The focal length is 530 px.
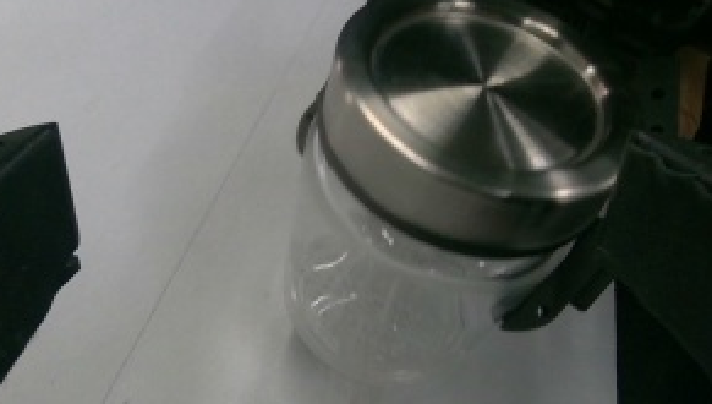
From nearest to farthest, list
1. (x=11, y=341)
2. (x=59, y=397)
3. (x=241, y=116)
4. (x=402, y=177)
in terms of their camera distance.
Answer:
(x=11, y=341), (x=402, y=177), (x=59, y=397), (x=241, y=116)

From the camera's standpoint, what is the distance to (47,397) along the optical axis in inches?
7.55

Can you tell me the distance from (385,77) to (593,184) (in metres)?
0.048

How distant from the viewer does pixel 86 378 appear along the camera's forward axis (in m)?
0.199

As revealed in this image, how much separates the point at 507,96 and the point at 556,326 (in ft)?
0.555

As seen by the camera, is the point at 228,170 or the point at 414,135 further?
the point at 228,170

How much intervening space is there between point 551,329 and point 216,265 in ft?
0.517

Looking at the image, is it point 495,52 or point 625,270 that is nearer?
point 625,270

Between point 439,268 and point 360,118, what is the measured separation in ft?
0.124

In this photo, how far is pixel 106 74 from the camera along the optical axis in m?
0.285

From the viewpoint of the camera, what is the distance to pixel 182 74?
0.974 feet

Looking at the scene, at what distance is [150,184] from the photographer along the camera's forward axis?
253 millimetres

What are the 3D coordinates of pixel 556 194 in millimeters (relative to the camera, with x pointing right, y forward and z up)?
(39, 108, 2)

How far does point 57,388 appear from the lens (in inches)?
7.66

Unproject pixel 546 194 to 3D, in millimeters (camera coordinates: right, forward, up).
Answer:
(37, 107, 1)

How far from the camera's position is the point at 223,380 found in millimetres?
210

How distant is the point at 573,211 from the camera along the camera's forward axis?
111mm
